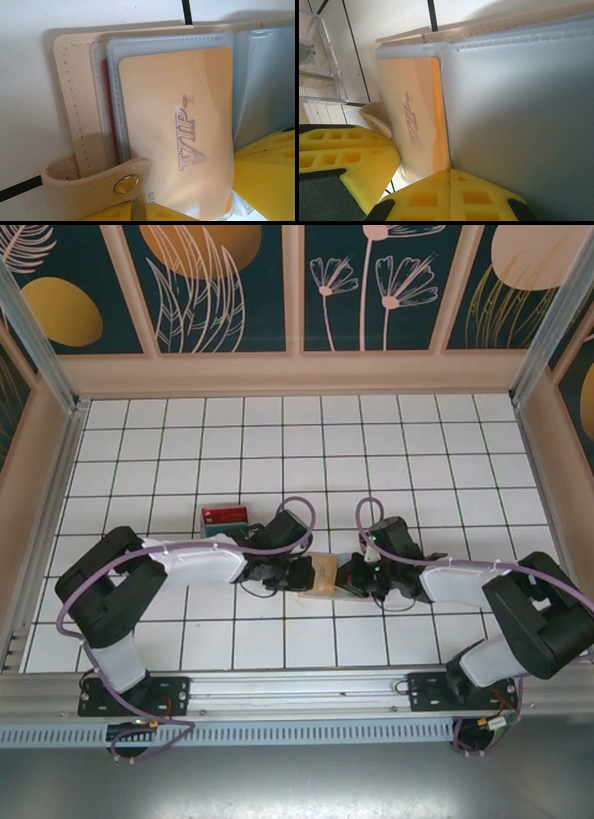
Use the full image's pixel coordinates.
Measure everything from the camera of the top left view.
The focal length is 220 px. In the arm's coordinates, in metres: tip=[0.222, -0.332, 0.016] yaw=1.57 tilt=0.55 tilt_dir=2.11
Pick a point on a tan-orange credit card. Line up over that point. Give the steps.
Tan-orange credit card: pixel (180, 127)
Where the gripper would land: (138, 213)
Gap right in the image: about 0.017 m
Gap up in the image: about 0.036 m
Image right, in the arm's axes = (cos(yaw), sin(yaw)) = (cos(1.57), sin(1.57)) = (0.001, 1.000)
Image up, in the arm's axes = (-sin(yaw), cos(yaw)) = (-1.000, 0.001)
Move = gap right * image right + gap up * image up = 0.017 * (0.001, 1.000) + 0.036 * (-1.000, 0.001) = (-0.036, 0.017) m
New position = tip + move = (0.222, -0.332) + (-0.036, 0.017) = (0.186, -0.315) m
Length of the move = sqrt((-0.036)^2 + 0.017^2) = 0.040 m
Already lined up (within 0.02 m)? 0.040 >= 0.02, so no
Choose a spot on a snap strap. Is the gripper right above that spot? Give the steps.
Snap strap: pixel (98, 182)
Where the gripper would land: (138, 213)
Gap right in the image: about -0.020 m
Gap up in the image: about 0.021 m
Image right, in the arm's axes = (cos(yaw), sin(yaw)) = (cos(1.57), sin(1.57)) = (0.001, 1.000)
Image up, in the arm's axes = (-sin(yaw), cos(yaw)) = (-1.000, 0.001)
Move = gap right * image right + gap up * image up = -0.020 * (0.001, 1.000) + 0.021 * (-1.000, 0.001) = (-0.021, -0.020) m
New position = tip + move = (0.222, -0.332) + (-0.021, -0.020) = (0.201, -0.352) m
Length of the move = sqrt((-0.021)^2 + (-0.020)^2) = 0.029 m
Lined up (within 0.02 m)? 0.029 >= 0.02, so no
